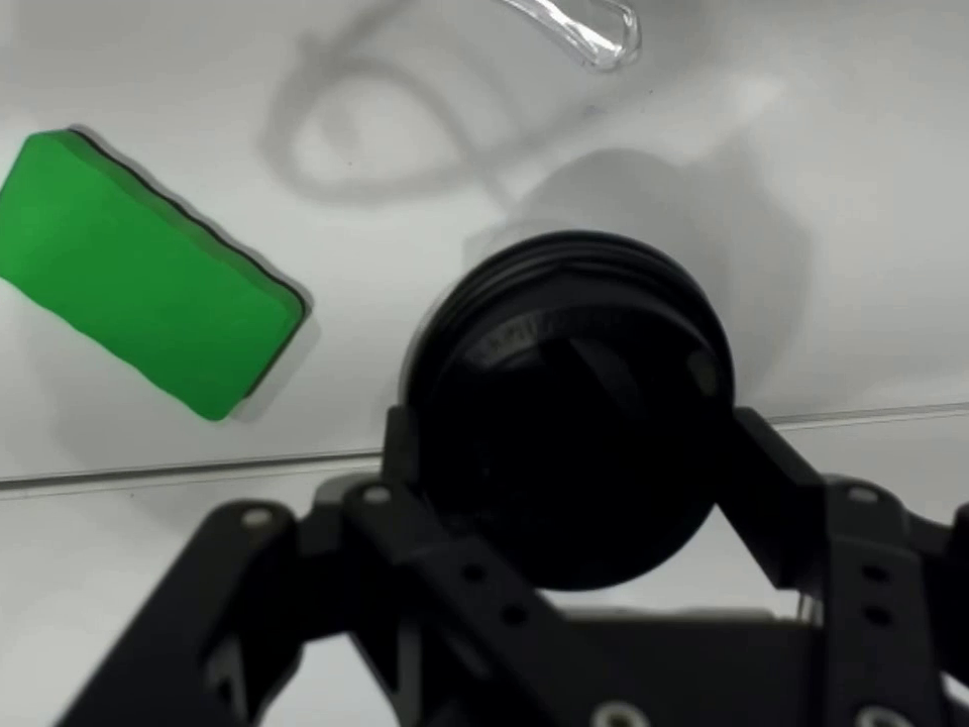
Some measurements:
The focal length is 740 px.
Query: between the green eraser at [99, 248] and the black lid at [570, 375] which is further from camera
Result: The green eraser.
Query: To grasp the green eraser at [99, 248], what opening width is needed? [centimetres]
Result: 5.7 cm.
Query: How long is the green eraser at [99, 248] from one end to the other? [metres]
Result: 0.105 m.
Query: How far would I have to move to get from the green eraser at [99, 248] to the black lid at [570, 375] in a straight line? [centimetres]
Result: 17.7 cm.
